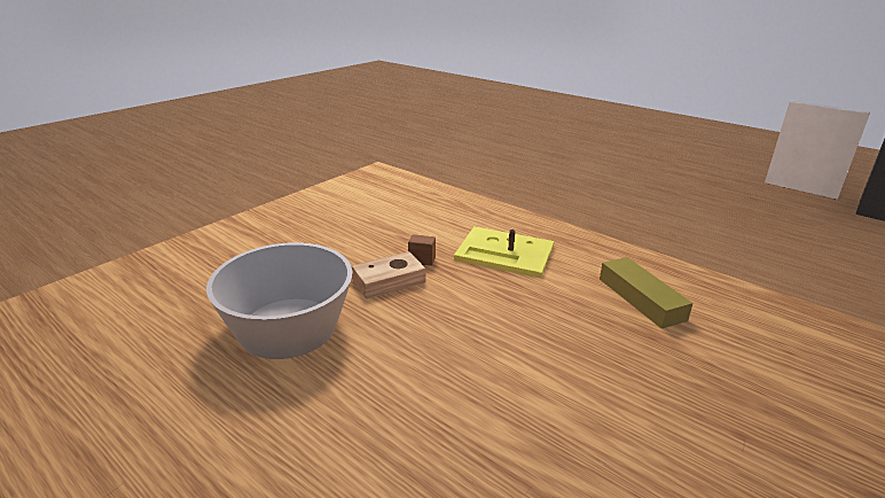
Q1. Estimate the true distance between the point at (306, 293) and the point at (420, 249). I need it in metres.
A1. 0.141

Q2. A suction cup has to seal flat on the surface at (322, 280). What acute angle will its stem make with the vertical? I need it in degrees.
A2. 71

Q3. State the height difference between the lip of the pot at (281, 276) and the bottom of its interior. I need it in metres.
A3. 0.055

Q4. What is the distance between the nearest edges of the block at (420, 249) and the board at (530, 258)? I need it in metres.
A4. 0.022

